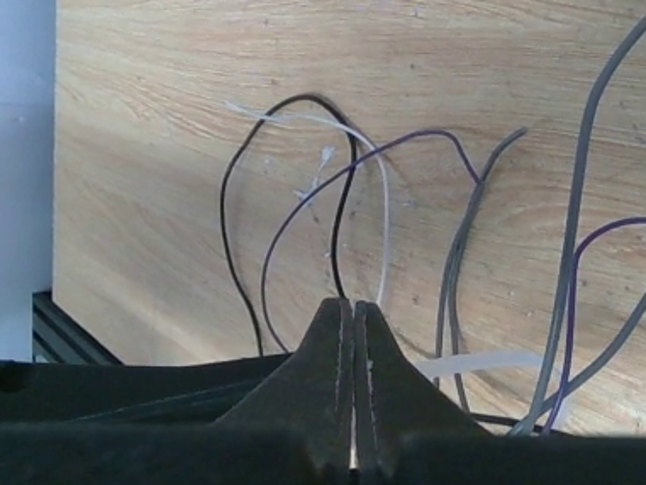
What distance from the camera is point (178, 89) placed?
455mm

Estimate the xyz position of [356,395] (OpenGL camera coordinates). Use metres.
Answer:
(0.005, -0.021, -0.093)

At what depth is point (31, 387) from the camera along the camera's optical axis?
15.9 centimetres

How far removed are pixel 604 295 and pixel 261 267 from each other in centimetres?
21.4

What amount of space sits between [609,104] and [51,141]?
0.614m

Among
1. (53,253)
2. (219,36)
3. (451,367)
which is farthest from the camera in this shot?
(53,253)

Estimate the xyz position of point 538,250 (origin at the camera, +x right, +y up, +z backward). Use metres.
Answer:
(0.083, -0.003, -0.250)

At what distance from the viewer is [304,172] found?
357mm

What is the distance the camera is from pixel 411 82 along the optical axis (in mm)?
293

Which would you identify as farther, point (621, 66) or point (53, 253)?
point (53, 253)

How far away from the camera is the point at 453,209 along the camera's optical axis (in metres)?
0.280

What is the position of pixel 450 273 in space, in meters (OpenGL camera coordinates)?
(0.055, -0.014, -0.285)

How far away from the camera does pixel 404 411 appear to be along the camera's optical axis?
84mm

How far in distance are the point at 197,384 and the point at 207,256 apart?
291 mm

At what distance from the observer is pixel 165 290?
0.495 metres

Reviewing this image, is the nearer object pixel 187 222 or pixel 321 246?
pixel 321 246

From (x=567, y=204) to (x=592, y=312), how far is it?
0.133 feet

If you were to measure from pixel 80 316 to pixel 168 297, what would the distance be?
0.596ft

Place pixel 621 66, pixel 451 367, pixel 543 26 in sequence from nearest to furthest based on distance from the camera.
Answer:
1. pixel 621 66
2. pixel 543 26
3. pixel 451 367

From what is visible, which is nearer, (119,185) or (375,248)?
(375,248)

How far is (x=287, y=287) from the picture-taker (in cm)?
37.8

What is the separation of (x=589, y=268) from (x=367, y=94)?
0.137 m

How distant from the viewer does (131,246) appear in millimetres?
533
